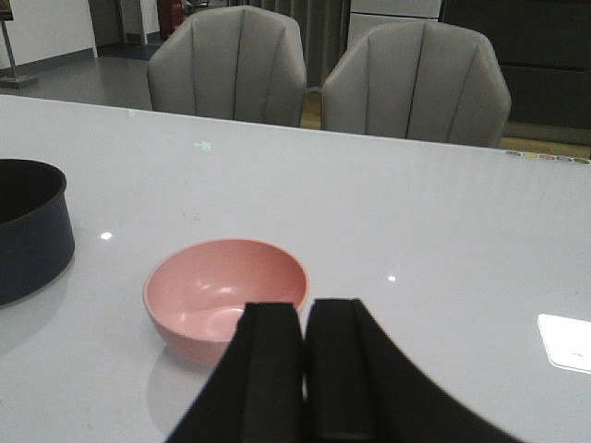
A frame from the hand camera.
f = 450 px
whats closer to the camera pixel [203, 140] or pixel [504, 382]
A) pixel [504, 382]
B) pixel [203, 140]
A)
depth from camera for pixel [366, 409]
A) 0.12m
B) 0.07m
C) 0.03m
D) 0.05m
B)
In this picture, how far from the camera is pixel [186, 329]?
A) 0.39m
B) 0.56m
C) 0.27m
A)
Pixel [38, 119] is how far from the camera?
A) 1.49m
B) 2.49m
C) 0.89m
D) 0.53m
C)
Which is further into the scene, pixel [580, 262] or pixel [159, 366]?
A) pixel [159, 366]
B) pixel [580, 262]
B)
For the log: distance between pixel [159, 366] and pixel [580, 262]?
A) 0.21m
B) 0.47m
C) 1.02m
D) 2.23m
B)
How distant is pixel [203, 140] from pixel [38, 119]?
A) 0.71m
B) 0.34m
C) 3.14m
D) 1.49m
B)
